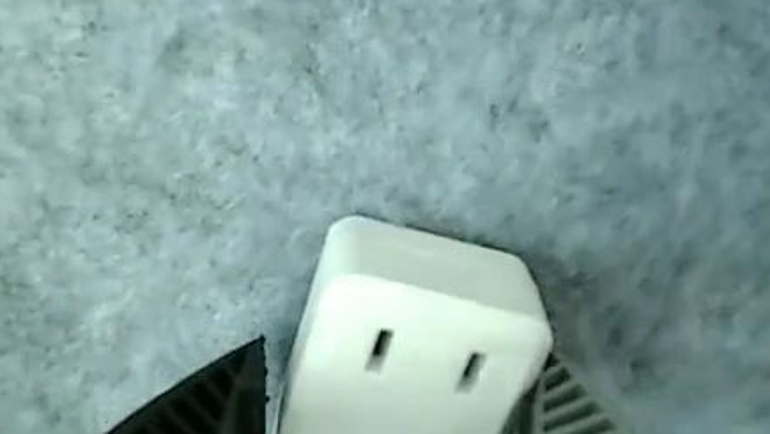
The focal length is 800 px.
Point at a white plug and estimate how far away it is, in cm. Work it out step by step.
Pixel: (422, 342)
Edge pixels: (290, 376), (501, 430)
Size in pixels = sqrt((501 - 290)**2 + (430 - 376)**2) = 218 px
Real size ~ 2.9 cm
Distance = focal length * real size / size in pixels = 800 * 2.9 / 218 = 10.6 cm
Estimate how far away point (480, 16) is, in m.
0.104
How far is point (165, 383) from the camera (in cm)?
12.7
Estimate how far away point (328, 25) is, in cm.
10.4
